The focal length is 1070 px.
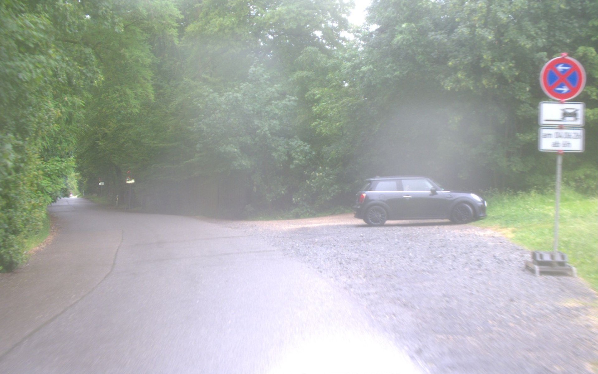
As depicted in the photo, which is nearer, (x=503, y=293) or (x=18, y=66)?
(x=503, y=293)

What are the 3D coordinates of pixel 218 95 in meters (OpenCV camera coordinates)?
(-3.08, -3.44, 41.93)

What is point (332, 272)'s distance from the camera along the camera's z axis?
1675 cm

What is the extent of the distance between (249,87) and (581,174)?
54.1 feet

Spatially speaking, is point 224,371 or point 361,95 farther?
point 361,95

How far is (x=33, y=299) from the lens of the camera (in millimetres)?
14989

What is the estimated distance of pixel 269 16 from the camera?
4581cm

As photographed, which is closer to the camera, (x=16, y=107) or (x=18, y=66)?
(x=18, y=66)

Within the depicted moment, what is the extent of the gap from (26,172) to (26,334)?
877 centimetres

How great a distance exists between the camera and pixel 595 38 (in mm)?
36143

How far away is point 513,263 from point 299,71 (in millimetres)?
30549

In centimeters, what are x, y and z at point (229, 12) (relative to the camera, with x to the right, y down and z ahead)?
(-302, -759, 4771)

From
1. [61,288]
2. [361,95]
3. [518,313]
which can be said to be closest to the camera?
[518,313]

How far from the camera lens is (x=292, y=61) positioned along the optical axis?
1845 inches

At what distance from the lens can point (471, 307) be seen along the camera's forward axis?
11.9 meters

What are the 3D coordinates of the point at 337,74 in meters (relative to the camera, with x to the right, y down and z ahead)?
(1.65, -4.43, 43.56)

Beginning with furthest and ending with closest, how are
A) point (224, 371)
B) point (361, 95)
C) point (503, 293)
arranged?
1. point (361, 95)
2. point (503, 293)
3. point (224, 371)

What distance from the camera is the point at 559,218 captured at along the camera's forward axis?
25968 mm

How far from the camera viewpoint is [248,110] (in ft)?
139

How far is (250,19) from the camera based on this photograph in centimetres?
4678

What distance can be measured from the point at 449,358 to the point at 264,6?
39.5 m

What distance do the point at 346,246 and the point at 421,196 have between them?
785cm

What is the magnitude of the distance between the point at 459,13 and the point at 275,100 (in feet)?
30.0
